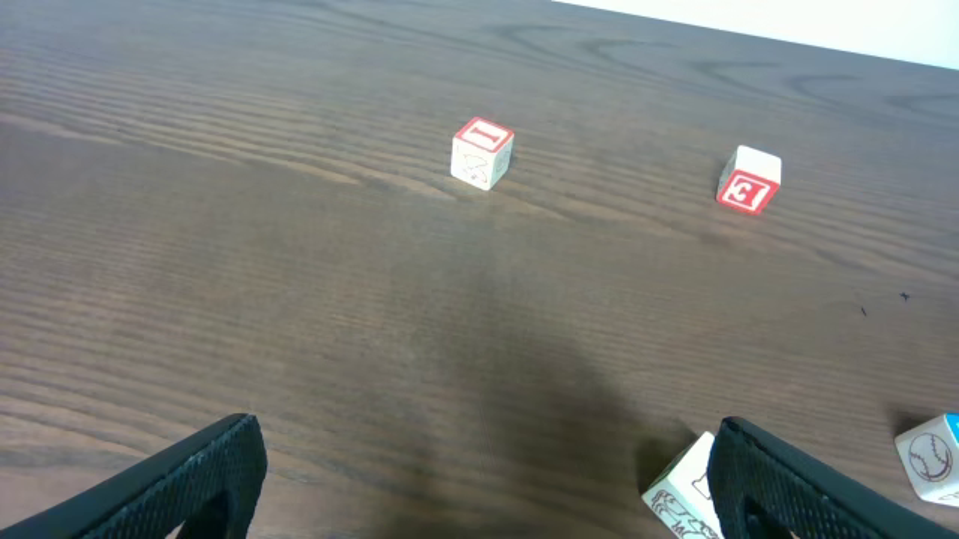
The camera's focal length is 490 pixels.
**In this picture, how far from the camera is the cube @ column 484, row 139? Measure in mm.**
304

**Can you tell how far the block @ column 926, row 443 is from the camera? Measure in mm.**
220

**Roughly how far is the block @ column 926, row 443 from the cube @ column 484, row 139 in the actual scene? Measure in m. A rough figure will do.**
0.27

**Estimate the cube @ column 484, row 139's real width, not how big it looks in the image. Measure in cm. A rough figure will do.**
4

